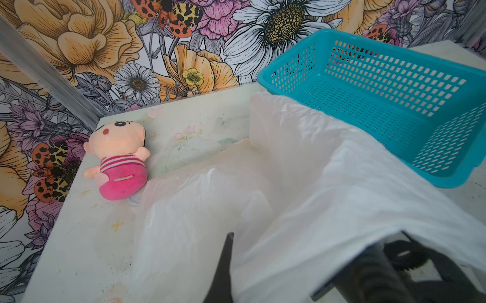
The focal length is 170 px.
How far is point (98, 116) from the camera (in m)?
0.564
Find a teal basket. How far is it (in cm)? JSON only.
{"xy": [412, 97], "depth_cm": 38.2}
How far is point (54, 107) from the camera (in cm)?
45.8
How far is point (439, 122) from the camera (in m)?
0.360
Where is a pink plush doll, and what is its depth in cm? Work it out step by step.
Position in the image: (117, 141)
Opposite edges: (116, 200), (117, 121)
Size in pixels = sqrt((117 - 116)^2 + (200 - 121)^2) = 79 px
Real size: about 16.2 cm
Distance = focal length * real size / size in pixels = 170 * 16.2 / 79 = 34.9 cm
